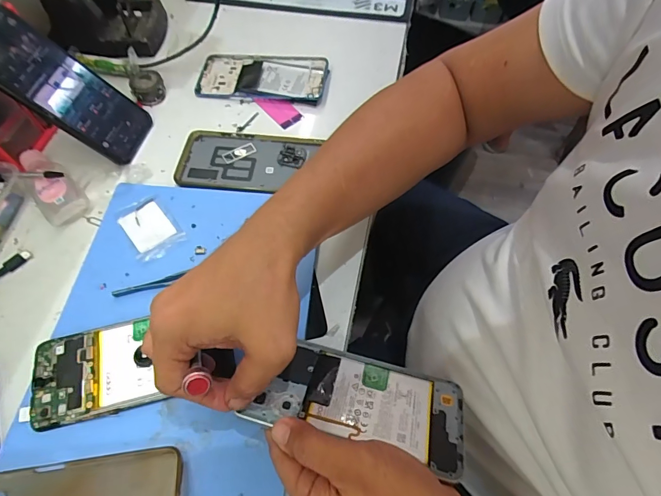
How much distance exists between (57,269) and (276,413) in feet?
0.895

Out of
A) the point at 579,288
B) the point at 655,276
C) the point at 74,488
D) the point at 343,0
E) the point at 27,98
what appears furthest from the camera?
the point at 343,0

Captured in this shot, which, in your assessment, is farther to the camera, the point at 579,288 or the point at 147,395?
the point at 147,395

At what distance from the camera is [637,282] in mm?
196

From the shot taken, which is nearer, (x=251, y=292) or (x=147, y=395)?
(x=251, y=292)

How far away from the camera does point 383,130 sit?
12.60 inches

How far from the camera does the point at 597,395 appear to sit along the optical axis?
0.201 metres

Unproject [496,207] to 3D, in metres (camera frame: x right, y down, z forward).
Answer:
(0.569, -0.140, 1.349)

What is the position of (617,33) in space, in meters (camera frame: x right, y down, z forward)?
(0.174, -0.130, 0.240)

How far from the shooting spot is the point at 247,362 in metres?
0.237

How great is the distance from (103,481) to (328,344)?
19.5cm

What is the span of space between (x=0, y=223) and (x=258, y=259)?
328mm

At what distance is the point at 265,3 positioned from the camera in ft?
1.982

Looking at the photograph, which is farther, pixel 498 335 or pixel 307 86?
pixel 307 86

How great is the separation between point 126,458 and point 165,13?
1.947 ft

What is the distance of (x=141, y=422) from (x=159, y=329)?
0.131m

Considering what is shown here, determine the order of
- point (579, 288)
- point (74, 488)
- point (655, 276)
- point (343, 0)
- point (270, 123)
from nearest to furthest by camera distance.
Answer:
point (655, 276) < point (579, 288) < point (74, 488) < point (270, 123) < point (343, 0)

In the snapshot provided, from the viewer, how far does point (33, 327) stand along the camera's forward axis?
0.354 m

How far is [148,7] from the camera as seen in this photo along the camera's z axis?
57.3 centimetres

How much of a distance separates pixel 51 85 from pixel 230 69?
20.7cm

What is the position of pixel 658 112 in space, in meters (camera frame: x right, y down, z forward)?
(0.165, -0.068, 0.199)

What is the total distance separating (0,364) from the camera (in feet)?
1.108

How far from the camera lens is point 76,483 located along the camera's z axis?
281 millimetres
